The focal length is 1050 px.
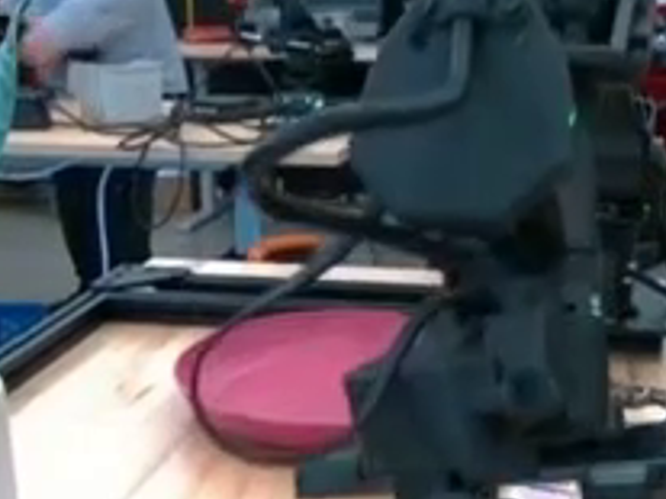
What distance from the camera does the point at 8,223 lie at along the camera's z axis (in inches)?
162.72

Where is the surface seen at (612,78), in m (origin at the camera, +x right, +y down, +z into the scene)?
(0.095, -0.057, 0.357)

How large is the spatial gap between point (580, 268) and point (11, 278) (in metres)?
3.302

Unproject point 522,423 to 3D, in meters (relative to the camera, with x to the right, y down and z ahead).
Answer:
(0.058, 0.053, 0.310)

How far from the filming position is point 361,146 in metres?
0.305

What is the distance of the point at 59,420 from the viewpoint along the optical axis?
0.613m

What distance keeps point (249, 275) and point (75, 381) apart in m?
0.213

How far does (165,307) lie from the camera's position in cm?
79.0

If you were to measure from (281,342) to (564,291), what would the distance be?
36.1 centimetres

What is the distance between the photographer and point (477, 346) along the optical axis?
32.1cm

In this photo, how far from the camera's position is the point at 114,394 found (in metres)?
0.649

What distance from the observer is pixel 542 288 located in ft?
1.117

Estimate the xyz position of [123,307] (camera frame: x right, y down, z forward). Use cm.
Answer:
(-15.6, 4.5, 79.2)

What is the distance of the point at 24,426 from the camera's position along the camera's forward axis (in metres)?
0.609

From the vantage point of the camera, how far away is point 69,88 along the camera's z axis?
2394 millimetres

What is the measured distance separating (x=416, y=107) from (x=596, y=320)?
0.106 metres
